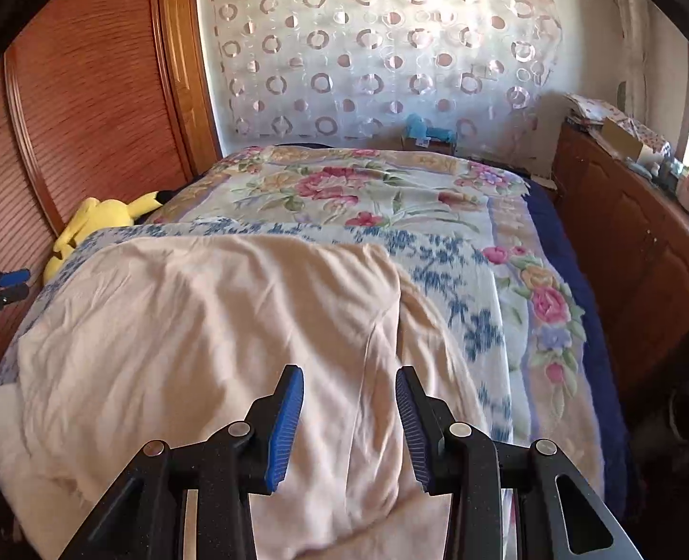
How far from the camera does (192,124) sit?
1.664m

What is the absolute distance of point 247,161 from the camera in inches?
48.08

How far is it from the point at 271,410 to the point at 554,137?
2112 millimetres

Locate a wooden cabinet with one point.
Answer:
(638,241)

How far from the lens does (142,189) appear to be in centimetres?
93.8

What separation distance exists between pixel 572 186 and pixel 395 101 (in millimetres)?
1168

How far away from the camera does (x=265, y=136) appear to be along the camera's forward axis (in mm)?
1940

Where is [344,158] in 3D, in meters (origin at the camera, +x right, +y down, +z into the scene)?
(-0.002, -0.522, 1.210)

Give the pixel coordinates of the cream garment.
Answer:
[208,332]

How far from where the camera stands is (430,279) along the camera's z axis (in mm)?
276

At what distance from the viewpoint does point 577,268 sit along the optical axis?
27.61 inches

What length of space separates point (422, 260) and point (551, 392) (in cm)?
42.0

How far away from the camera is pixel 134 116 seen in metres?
0.799

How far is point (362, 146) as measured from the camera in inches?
72.94

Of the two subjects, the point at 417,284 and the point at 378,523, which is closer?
the point at 378,523

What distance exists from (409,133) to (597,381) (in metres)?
1.625

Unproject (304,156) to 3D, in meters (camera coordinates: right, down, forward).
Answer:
(-0.178, -0.545, 1.238)

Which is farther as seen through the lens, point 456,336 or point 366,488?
point 456,336

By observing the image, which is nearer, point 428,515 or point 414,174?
point 428,515
